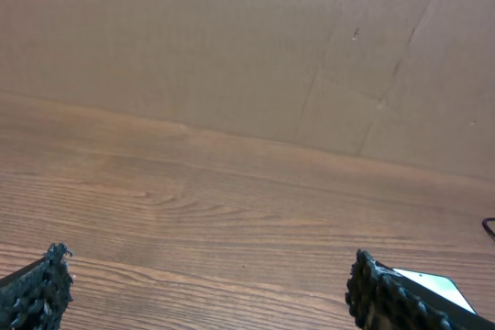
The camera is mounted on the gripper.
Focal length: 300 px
1. To reach the phone at pixel (437, 283), how far do I go left or right, up or down, forward or back? No need to be exact.
26 cm right, 20 cm down and 17 cm forward in the hand's frame.
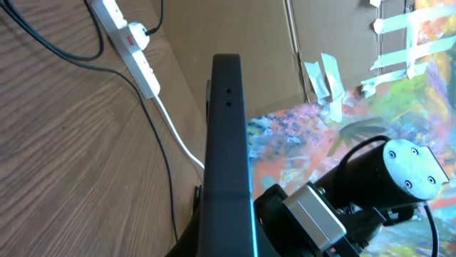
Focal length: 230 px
2. To reach the socket at pixel (129, 38), how far do I go left or right, up or down, forward or back? No need to be exact.
19 cm left, 3 cm up and 40 cm forward in the hand's frame.
